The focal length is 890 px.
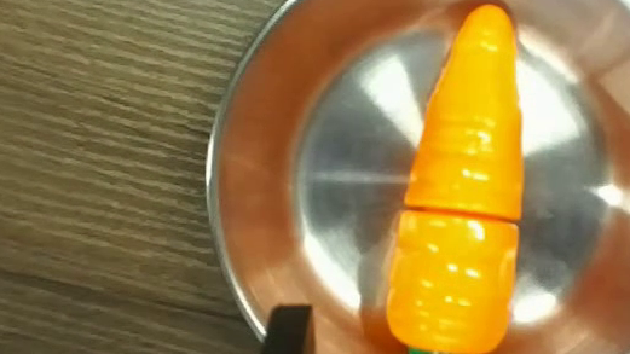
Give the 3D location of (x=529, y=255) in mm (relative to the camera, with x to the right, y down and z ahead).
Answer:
(66, 24, 267)

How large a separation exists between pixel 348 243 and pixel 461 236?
0.147 ft

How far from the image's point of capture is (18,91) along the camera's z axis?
0.276 meters

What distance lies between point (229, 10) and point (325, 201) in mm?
64

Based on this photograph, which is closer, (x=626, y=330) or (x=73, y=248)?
(x=626, y=330)

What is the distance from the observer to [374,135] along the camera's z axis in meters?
0.268

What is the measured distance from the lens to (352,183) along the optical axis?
0.269 metres

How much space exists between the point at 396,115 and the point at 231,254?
0.213ft

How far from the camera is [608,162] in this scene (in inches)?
10.30

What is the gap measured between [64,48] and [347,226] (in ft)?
0.324

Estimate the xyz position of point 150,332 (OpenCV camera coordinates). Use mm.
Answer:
(-50, 49, 278)

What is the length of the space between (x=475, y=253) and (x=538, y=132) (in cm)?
5.1

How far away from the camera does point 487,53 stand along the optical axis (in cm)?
24.6

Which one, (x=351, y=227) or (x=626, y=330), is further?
(x=351, y=227)

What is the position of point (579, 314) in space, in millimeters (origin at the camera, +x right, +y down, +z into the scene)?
(80, 42, 259)

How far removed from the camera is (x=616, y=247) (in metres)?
0.259

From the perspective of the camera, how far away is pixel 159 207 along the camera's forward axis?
27.6cm

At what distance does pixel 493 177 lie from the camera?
237 millimetres

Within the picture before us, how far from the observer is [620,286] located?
0.255m

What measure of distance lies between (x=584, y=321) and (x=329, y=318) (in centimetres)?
7.7
